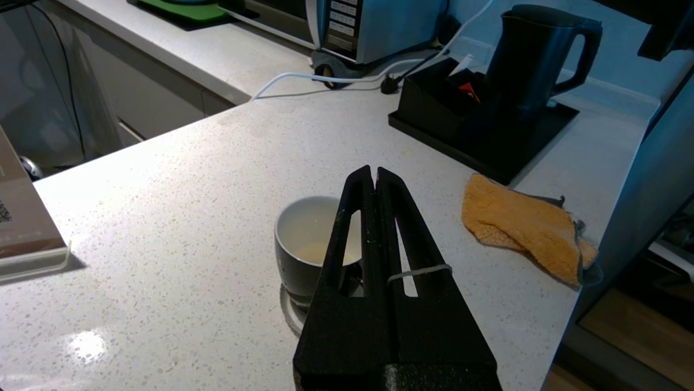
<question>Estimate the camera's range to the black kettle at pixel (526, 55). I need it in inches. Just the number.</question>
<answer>27.1</answer>
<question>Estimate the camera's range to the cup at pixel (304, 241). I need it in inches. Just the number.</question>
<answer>13.6</answer>
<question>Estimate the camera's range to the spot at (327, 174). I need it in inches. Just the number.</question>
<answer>22.1</answer>
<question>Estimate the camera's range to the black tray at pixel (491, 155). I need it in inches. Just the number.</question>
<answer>24.7</answer>
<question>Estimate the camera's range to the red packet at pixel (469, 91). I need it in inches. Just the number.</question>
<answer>28.0</answer>
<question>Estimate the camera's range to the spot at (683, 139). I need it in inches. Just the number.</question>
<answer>32.5</answer>
